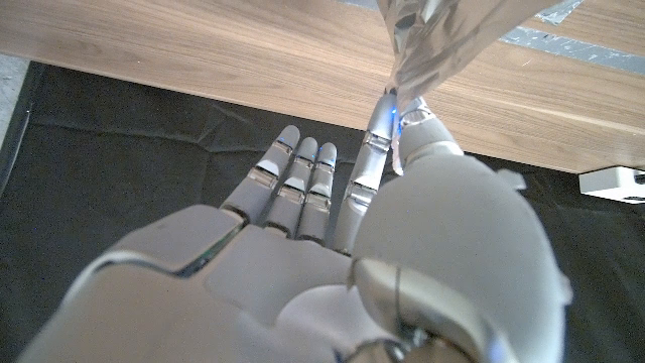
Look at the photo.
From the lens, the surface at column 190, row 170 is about 44.8 cm away.
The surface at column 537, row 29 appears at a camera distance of 24.3 cm.
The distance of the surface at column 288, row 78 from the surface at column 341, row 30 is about 12.7 cm.
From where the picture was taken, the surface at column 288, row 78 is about 37.5 cm away.
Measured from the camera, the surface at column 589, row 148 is 44.0 cm away.
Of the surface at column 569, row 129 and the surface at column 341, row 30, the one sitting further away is the surface at column 569, row 129.
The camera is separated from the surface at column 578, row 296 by 47.1 cm.
